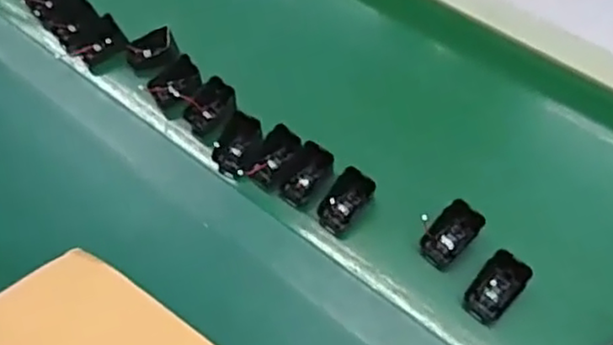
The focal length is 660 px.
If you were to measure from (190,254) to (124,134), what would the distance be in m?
0.188

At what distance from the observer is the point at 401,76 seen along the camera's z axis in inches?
33.10

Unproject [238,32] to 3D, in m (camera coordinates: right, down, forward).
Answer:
(-0.094, -0.195, 0.911)

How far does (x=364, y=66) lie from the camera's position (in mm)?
850

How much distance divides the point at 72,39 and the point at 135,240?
0.331 meters

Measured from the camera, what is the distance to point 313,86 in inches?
34.14

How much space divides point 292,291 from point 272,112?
0.265 m

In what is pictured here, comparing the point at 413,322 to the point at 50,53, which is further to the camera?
the point at 50,53

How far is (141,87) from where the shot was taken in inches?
33.72

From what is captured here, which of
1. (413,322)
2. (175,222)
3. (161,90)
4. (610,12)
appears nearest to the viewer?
(413,322)

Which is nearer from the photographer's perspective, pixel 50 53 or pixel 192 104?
pixel 192 104

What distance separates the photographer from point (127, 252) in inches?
29.69

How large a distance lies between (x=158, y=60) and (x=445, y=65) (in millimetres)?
380

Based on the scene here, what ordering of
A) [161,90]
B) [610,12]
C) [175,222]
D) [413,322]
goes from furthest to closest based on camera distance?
1. [610,12]
2. [161,90]
3. [175,222]
4. [413,322]

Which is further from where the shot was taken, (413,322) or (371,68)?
(371,68)

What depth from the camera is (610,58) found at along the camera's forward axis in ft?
2.768

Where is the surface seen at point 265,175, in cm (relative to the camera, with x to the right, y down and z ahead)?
(-4.9, 0.4, 79.1)

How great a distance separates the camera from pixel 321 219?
2.484 feet

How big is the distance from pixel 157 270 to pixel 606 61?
0.619m

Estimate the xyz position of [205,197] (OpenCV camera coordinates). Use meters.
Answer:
(-0.121, 0.030, 0.784)

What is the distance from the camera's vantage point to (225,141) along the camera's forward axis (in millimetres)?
807

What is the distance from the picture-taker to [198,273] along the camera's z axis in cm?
73.8

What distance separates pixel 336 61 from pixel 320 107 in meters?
0.064
